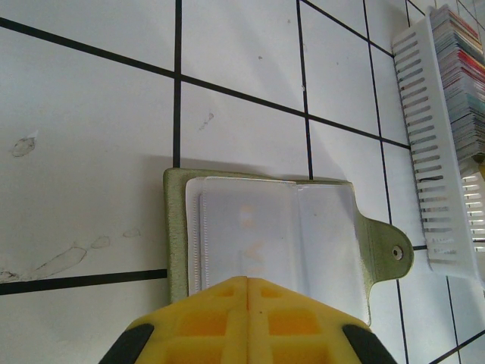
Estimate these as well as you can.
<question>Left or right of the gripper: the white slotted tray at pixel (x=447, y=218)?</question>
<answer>Right, that's it.</answer>
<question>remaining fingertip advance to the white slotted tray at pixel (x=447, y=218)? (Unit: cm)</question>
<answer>Estimated 15.3 centimetres.</answer>
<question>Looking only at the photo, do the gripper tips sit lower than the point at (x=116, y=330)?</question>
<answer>No.</answer>
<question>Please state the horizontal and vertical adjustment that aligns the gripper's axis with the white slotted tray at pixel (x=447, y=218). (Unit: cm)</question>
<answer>Move 17.9 centimetres right and 7.1 centimetres down.</answer>
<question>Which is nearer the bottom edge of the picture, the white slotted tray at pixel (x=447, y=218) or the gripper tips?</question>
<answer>The gripper tips are nearer the bottom of the picture than the white slotted tray at pixel (x=447, y=218).</answer>
